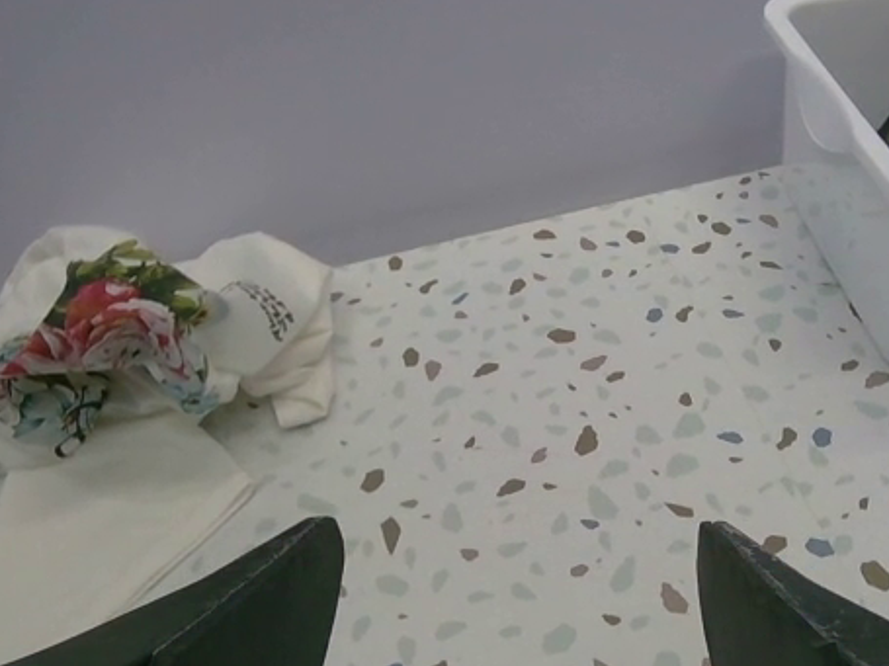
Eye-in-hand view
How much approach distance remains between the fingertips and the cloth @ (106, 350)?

23.1 centimetres

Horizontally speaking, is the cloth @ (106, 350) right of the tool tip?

no

